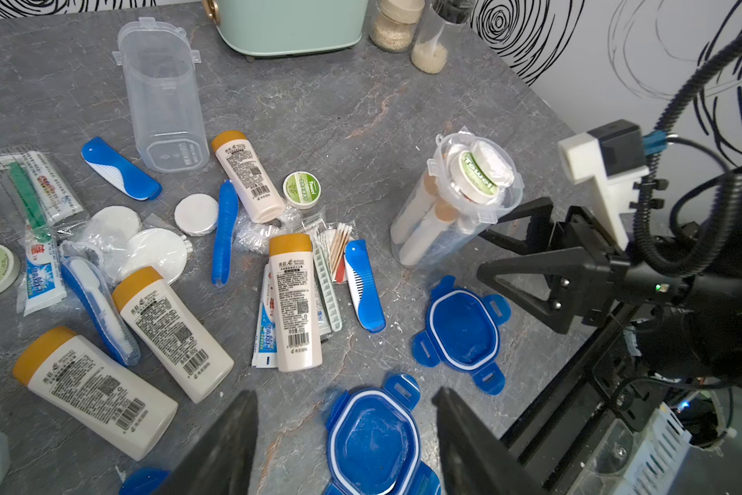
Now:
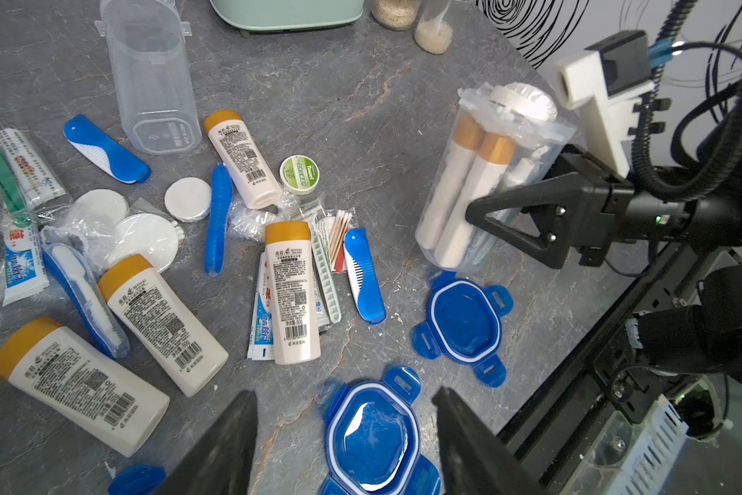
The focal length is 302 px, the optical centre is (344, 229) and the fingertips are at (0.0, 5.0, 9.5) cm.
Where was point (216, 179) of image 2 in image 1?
[223, 195]
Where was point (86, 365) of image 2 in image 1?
[99, 371]
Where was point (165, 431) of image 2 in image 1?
[173, 437]
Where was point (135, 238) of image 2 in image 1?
[146, 251]
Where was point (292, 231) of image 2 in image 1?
[295, 243]
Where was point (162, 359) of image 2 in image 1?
[171, 366]
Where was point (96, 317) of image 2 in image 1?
[109, 326]
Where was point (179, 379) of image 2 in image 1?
[187, 386]
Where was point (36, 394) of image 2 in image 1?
[53, 399]
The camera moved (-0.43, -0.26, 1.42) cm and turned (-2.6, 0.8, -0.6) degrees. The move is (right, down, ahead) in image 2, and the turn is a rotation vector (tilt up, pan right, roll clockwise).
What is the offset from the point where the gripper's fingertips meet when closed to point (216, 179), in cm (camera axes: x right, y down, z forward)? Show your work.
In image 1: (223, 195)
Lens distortion: small
Without the rotation = (223, 195) rotated by (2.6, -0.8, 0.6) degrees = (218, 179)
Disparity in x = 218 - 216 = 2 px, too small to triangulate
Estimated depth ~ 30.7 cm
Right of the camera ~ -13.1 cm
Down from the camera ~ -4.8 cm
Offset = (right, down, depth) - fingertips = (-13.1, -4.8, 30.7) - (0.0, 5.0, 9.5) = (-13.1, -9.8, 21.2) cm
Is that point where the fingertips would close? no
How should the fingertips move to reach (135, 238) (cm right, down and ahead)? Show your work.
In image 1: (146, 251)
Lens distortion: small
Without the rotation = (146, 251) rotated by (2.6, -0.8, 0.6) degrees = (140, 235)
Disparity in x = 140 - 135 = 5 px, too small to triangulate
Estimated depth ~ 27.7 cm
Right of the camera = (x - centre x) * depth / focal length = (135 - 344) * 27.7 / 302 = -19.2 cm
Down from the camera = (y - centre y) * depth / focal length = (238 - 229) * 27.7 / 302 = 0.8 cm
Offset = (right, down, depth) - fingertips = (-19.2, 0.8, 27.7) - (0.0, 5.0, 9.5) = (-19.2, -4.2, 18.2) cm
Is that point where the fingertips would close? no
